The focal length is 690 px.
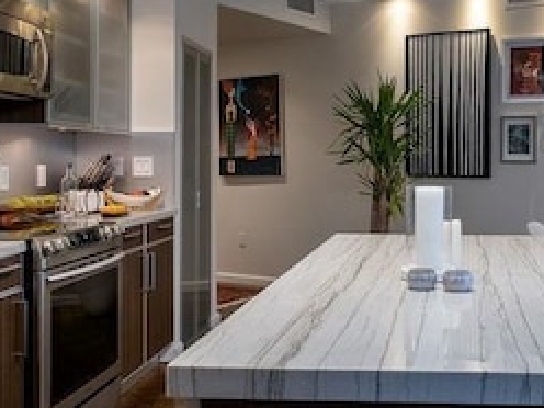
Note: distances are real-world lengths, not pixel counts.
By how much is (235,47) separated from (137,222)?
375 cm

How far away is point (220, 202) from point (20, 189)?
340 cm

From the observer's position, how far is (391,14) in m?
6.13

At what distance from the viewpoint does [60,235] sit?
312 cm

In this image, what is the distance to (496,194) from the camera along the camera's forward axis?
18.4 feet

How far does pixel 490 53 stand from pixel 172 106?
2699mm

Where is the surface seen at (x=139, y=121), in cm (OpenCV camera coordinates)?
(-81, -54, 466)

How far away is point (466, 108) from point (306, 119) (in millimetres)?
1668

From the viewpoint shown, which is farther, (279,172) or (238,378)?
(279,172)

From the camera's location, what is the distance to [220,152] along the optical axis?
7.40 metres

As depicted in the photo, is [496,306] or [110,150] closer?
[496,306]

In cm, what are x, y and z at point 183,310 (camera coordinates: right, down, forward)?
(-54, 69, 486)

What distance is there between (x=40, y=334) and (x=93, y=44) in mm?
1784

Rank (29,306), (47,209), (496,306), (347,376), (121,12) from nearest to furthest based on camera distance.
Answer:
1. (347,376)
2. (496,306)
3. (29,306)
4. (47,209)
5. (121,12)

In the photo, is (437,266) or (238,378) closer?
(238,378)

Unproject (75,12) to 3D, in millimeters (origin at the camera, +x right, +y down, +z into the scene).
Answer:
(-1013, -1037, 3912)

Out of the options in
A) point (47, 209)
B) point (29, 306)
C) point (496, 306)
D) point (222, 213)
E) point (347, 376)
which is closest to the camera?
point (347, 376)

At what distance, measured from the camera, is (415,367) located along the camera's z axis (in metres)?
1.04

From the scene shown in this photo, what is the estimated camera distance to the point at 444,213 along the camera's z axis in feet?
6.19

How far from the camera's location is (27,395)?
2.98 meters

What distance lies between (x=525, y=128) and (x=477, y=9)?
112 cm

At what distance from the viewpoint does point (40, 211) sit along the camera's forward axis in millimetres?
3768

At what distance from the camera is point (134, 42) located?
4661 millimetres
